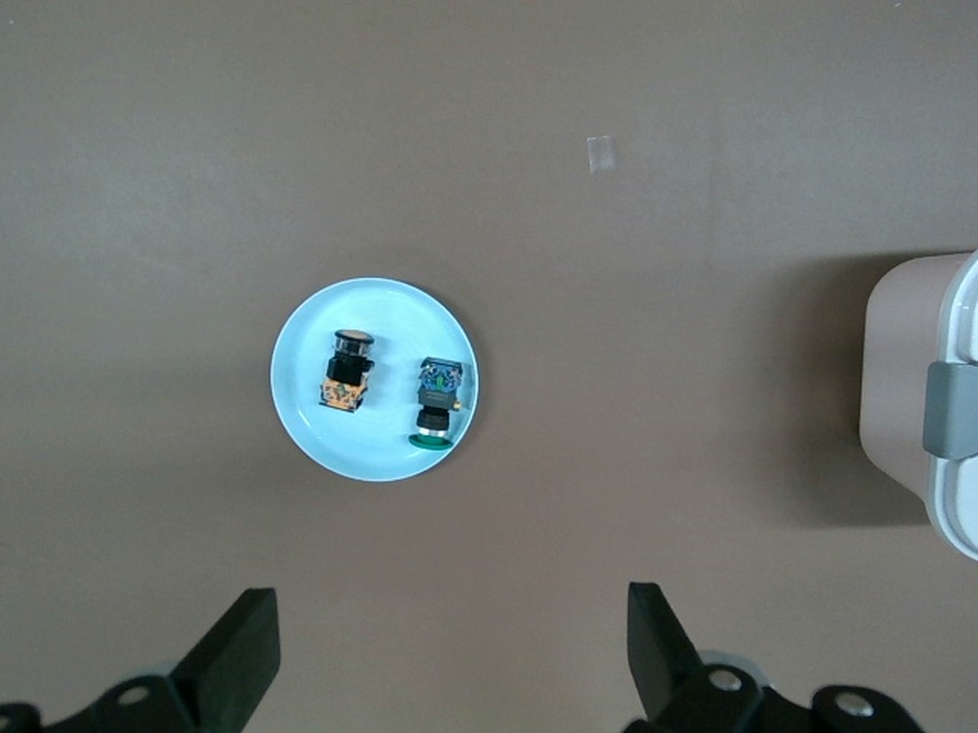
[INFO] required lateral move for the light blue plate near (361, 443): left
[INFO] remaining TCP advance to the light blue plate near (361, 443): 38 cm
